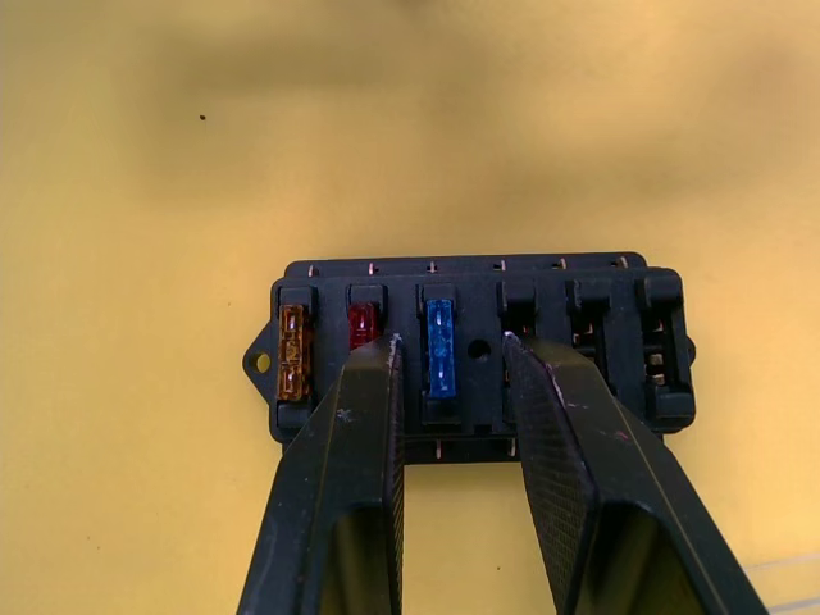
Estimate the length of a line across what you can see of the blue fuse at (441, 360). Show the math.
Physical size ≈ 2.0 cm
Endpoints: (439, 300), (443, 397)
Size in pixels = √((443 − 439)² + (397 − 300)²) = 97 px
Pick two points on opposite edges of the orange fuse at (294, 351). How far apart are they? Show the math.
Physical size ≈ 2.0 cm
Endpoints: (294, 305), (294, 401)
Size in pixels = 401 − 305 = 96 px
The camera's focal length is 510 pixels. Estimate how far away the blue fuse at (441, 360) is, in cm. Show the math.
Distance from the camera = focal length × physical size ÷ size in pixels = 510 × 2.0 ÷ 97 = 10.5 cm
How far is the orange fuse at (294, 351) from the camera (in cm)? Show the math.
Distance from the camera = focal length × physical size ÷ size in pixels = 510 × 2.0 ÷ 96 = 10.6 cm
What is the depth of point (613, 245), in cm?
14.6
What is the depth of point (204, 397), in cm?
13.2
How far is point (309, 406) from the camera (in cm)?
10.5
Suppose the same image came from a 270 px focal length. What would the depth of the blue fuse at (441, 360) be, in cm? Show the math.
Distance from the camera = focal length × physical size ÷ size in pixels = 270 × 2.0 ÷ 97 = 5.6 cm
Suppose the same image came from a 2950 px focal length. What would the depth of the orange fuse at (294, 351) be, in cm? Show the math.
Distance from the camera = focal length × physical size ÷ size in pixels = 2950 × 2.0 ÷ 96 = 61.5 cm
